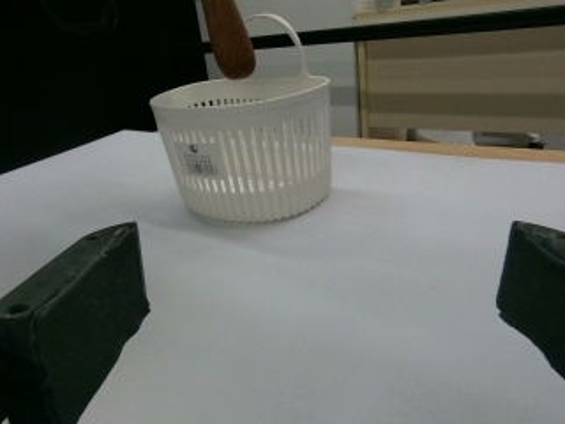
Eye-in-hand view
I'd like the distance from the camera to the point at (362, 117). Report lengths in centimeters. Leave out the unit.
151.9
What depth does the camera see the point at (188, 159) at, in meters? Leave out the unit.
0.310
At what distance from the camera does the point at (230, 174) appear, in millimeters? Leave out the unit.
299
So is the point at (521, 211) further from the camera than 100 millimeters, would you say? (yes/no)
yes
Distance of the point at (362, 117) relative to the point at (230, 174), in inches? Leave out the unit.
51.9
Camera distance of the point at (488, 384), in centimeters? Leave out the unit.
16.7
